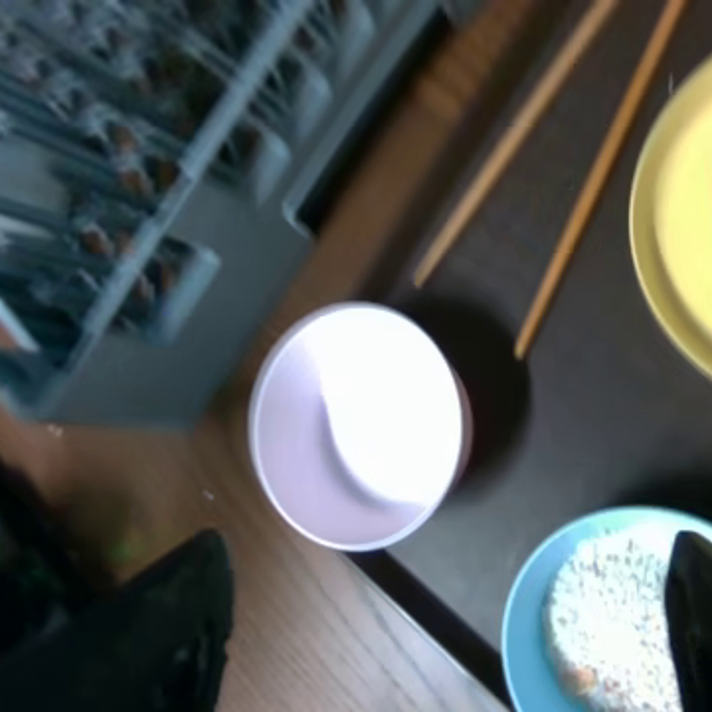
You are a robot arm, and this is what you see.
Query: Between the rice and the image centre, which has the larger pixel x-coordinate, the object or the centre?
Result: the object
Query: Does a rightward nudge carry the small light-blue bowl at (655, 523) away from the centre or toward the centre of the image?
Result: away from the centre
